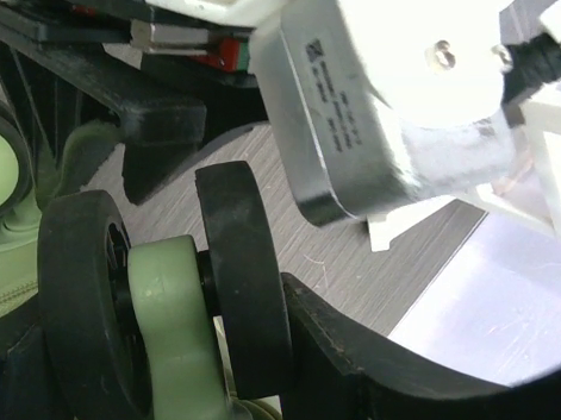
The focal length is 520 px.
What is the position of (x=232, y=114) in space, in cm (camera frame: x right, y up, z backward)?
(-1.7, 3.2, -17.6)

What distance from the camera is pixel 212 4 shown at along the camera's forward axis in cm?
10.3

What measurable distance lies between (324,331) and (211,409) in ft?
0.106

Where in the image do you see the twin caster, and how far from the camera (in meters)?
(242,274), 0.105 meters

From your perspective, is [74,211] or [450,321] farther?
[450,321]

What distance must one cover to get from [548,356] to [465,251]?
0.126 metres

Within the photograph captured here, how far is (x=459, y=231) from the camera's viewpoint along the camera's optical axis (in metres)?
0.570

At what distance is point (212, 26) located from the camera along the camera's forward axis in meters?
0.119

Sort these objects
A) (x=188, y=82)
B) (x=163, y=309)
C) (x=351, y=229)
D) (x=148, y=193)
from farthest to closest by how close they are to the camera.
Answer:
(x=351, y=229)
(x=148, y=193)
(x=188, y=82)
(x=163, y=309)

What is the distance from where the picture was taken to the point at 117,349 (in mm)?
99

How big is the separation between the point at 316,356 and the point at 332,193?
3.0 centimetres

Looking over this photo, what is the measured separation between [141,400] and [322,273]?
367 millimetres

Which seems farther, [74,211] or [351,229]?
[351,229]

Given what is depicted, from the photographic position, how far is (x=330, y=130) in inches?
3.57

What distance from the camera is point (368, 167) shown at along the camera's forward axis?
8.8 centimetres

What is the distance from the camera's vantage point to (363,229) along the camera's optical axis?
1.572 ft

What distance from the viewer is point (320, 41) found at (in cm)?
8.8

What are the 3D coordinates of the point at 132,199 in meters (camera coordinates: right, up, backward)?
(-0.072, 0.005, -0.244)
